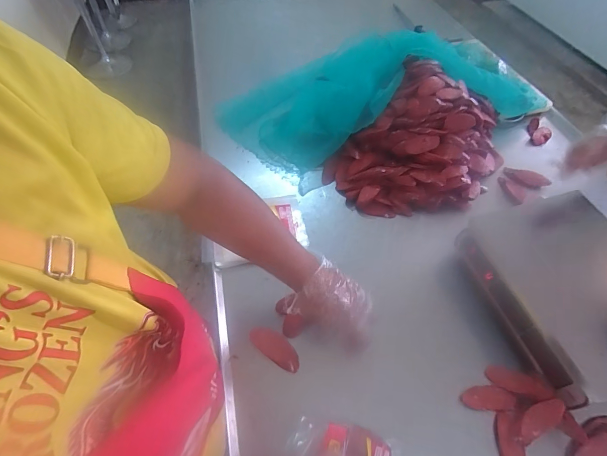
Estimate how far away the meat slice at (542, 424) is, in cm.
54.1
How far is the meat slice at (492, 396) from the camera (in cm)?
58.1
